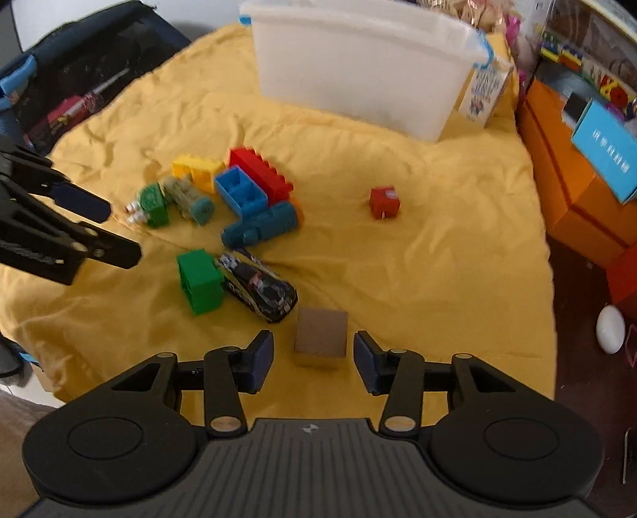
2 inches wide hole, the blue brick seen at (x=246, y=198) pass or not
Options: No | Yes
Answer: Yes
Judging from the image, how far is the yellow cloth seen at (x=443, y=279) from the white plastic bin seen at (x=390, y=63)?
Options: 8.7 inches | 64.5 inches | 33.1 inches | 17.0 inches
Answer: 8.7 inches
